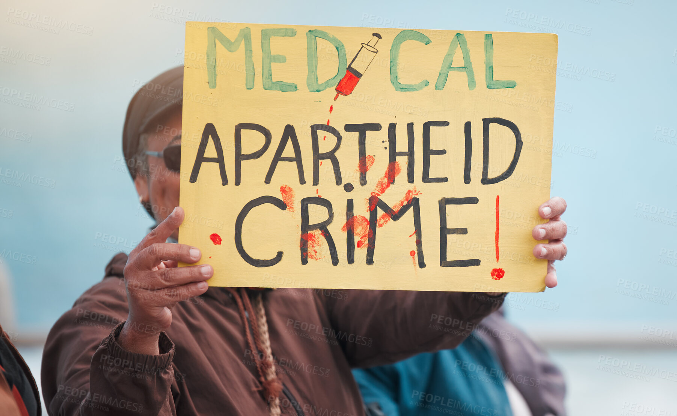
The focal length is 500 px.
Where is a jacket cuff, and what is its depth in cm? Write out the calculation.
Position in the image: (140, 358)
Opposite edges: (102, 346), (172, 359)
Span in pixels = √((172 − 102)² + (359 − 346)²) = 71 px
Physical span ≈ 7.9 cm
Distance = focal length × physical span ÷ span in pixels = 500 × 7.9 ÷ 71 = 55.6 cm
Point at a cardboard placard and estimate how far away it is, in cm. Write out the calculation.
Position in the image: (366, 155)
Opposite edges: (182, 147), (550, 163)
Span in pixels = √((550 − 182)² + (163 − 147)²) = 368 px
Physical span ≈ 46.4 cm
Distance = focal length × physical span ÷ span in pixels = 500 × 46.4 ÷ 368 = 63.0 cm
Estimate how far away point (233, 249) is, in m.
0.606
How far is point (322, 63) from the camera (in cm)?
62.8
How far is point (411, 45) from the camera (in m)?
0.634
